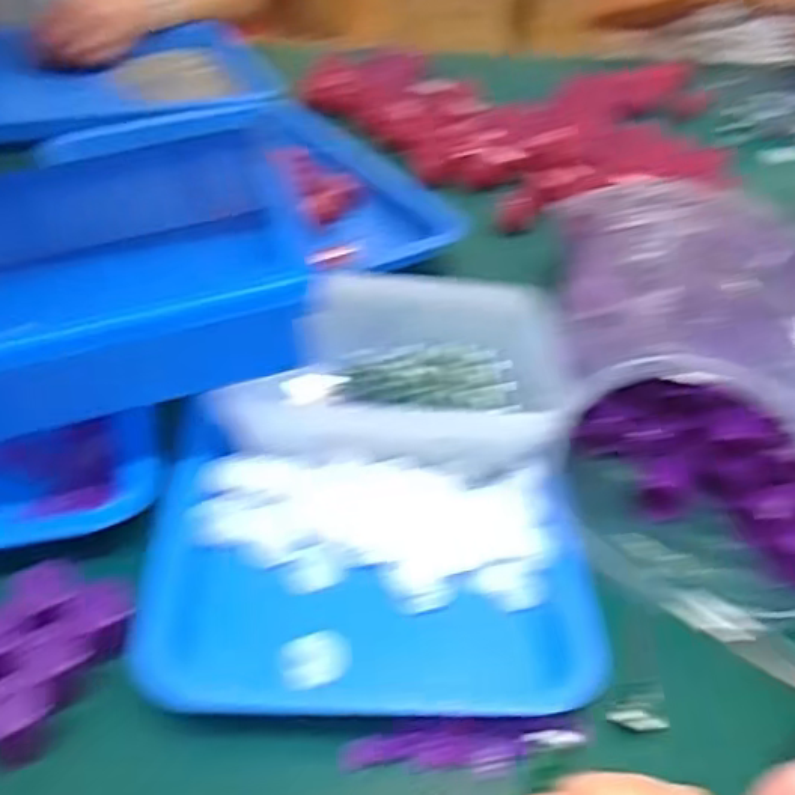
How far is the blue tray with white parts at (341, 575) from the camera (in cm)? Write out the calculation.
Opposite edges: (142, 568), (611, 659)
Real size: about 26.1 cm
Apparent size = sqrt((611 - 142)^2 + (659 - 568)^2) = 478 px
Focal length: about 830 px
Depth = focal length * real size / apparent size = 830 * 26.1 / 478 = 45.3 cm
